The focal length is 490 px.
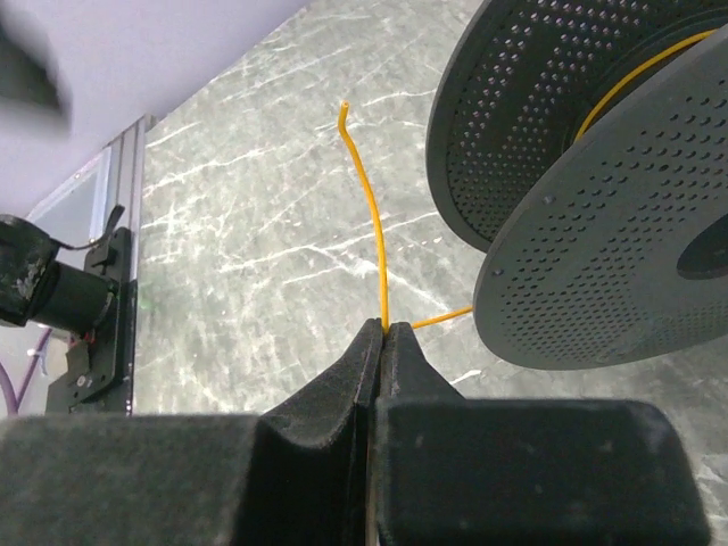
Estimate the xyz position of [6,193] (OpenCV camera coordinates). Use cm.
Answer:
(-52.8, -11.7, 77.7)

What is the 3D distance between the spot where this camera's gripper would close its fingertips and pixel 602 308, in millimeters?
73

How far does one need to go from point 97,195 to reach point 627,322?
698 millimetres

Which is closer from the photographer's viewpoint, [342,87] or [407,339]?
[407,339]

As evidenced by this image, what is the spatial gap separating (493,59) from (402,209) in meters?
0.228

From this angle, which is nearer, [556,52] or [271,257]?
[556,52]

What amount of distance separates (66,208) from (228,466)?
2.666ft

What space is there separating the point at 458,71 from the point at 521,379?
7.31 inches

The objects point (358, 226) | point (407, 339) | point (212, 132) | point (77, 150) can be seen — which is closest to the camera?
point (407, 339)

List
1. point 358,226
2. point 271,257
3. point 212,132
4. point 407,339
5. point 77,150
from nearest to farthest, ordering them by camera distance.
point 407,339 → point 358,226 → point 271,257 → point 212,132 → point 77,150

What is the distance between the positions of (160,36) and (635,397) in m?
0.649

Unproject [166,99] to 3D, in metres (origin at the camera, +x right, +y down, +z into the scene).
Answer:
(-0.266, -0.236, 0.693)

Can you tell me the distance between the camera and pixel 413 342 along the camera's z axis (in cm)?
12.1

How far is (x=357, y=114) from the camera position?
1.508 ft

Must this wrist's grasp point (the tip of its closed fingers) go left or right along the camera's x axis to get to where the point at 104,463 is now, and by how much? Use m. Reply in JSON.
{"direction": "left", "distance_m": 0.025}

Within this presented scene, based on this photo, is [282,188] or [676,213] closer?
[676,213]

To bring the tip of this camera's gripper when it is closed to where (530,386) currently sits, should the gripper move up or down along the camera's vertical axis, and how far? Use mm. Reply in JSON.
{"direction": "down", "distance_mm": 47}

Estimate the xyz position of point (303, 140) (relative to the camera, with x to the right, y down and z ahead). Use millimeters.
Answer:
(-58, -130, 490)

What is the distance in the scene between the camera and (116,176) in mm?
681

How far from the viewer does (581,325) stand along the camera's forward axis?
0.168m

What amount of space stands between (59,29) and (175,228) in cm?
27.8

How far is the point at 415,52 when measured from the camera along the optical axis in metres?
0.449

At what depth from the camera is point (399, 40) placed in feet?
1.540

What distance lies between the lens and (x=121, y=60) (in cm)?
64.0

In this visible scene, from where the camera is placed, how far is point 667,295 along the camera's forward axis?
15.8cm

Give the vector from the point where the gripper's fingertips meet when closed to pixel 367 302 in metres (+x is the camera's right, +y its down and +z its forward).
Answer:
(-0.004, 0.003, 0.215)

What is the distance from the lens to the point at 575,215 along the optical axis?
0.122 m
